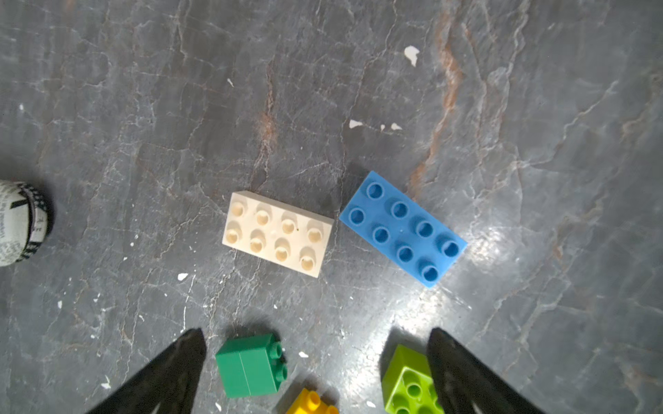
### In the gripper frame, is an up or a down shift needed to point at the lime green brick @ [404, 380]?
Down

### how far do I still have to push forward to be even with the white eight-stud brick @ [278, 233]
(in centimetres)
5.5 centimetres

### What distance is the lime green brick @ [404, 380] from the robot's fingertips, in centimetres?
7.9 centimetres

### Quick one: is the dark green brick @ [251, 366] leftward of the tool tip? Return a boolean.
True

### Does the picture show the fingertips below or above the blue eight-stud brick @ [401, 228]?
Below

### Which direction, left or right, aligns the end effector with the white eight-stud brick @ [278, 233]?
Left

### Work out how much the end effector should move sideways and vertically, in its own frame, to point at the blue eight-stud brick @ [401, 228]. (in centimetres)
Right by 4.4 centimetres, then up by 2.2 centimetres

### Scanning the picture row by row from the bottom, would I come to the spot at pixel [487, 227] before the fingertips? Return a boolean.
False

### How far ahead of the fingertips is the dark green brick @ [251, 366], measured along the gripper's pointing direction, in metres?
0.033 metres

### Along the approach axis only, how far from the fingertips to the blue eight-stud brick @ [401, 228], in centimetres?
4.6 centimetres

